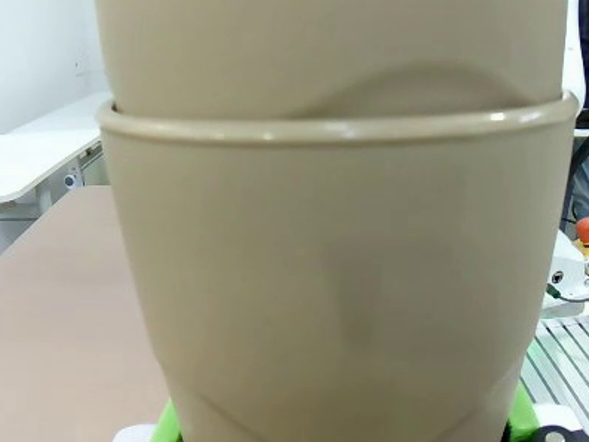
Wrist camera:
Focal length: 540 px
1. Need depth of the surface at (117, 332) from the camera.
0.517 meters
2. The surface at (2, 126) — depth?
2.210 meters
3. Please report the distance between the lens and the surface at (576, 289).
0.794 meters
